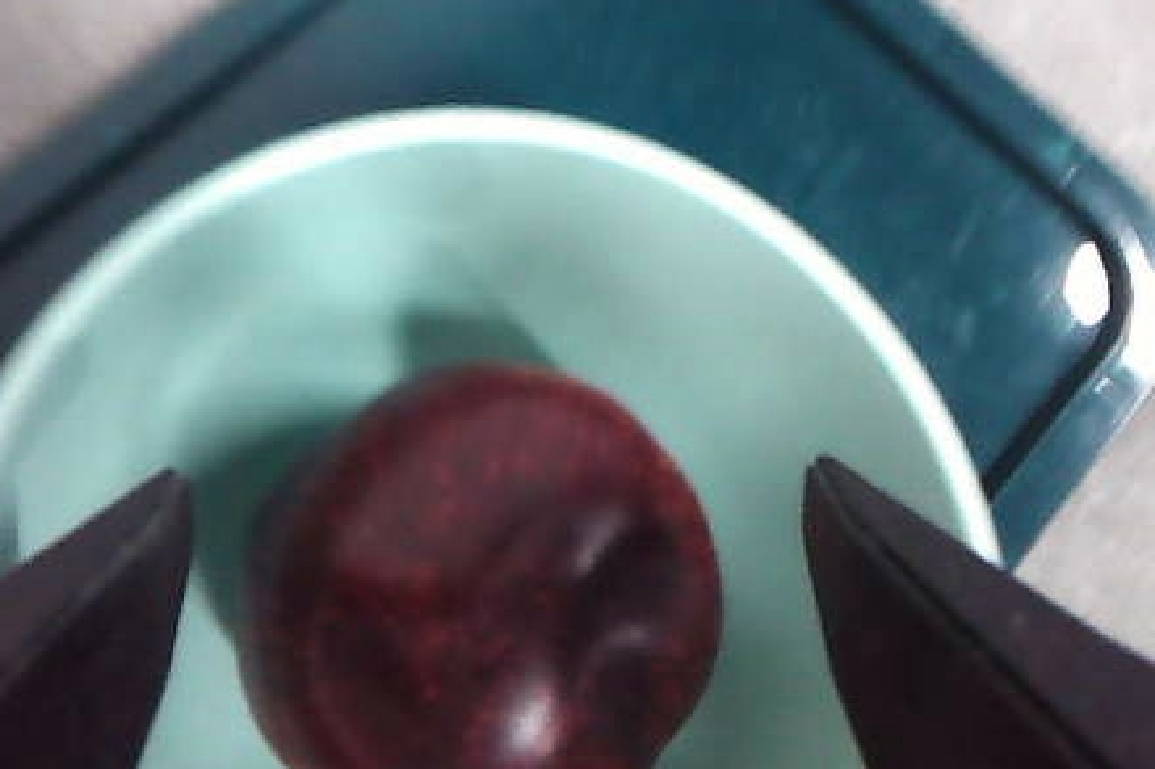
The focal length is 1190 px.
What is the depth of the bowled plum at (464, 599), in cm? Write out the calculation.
True span: about 5.8 cm
Opposite edges: (248, 599), (720, 599)
Apparent span = 720 - 248 = 472 px
Depth = focal length * true span / apparent span = 1190 * 5.8 / 472 = 14.6 cm
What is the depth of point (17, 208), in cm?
19.5
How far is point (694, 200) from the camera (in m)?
0.16
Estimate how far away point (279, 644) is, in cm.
14.1
